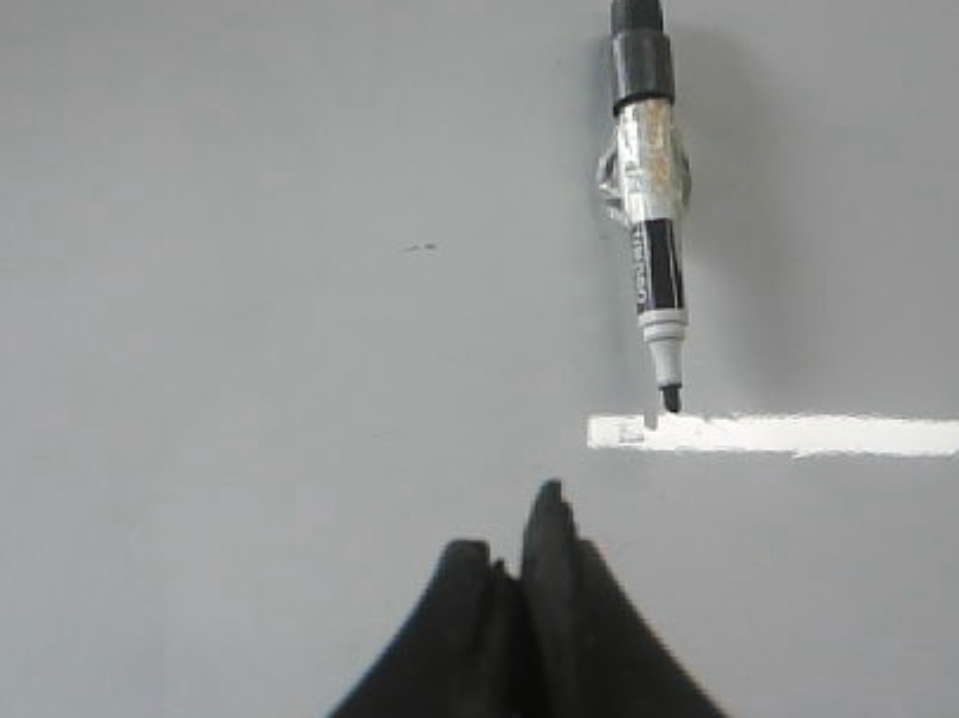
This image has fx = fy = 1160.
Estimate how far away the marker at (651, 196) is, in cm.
36.3
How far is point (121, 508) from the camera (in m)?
0.357
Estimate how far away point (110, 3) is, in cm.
38.0
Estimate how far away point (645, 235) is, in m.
0.347
